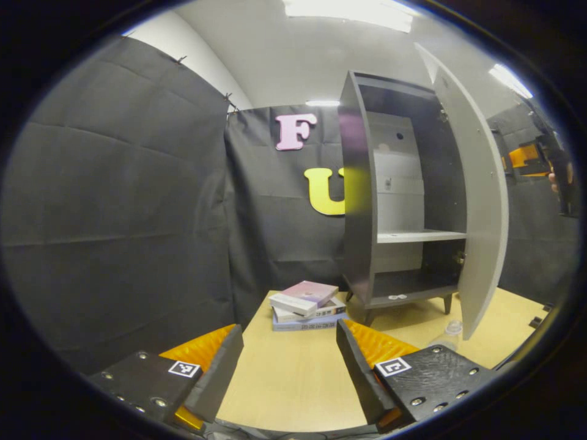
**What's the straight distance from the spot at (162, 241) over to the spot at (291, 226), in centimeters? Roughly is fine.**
Best guess: 68 centimeters.

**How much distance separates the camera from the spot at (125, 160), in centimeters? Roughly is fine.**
It's 48 centimeters away.

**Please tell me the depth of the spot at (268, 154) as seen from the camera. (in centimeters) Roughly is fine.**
I'd say 118 centimeters.

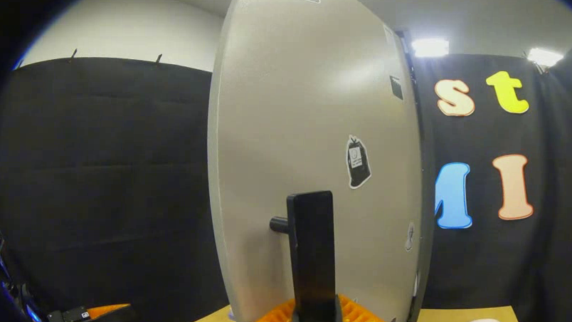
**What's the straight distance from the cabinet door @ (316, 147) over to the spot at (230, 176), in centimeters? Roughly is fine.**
Best guess: 8 centimeters.

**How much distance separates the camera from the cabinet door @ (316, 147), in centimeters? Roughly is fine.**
It's 18 centimeters away.

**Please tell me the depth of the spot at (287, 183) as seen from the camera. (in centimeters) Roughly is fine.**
I'd say 15 centimeters.

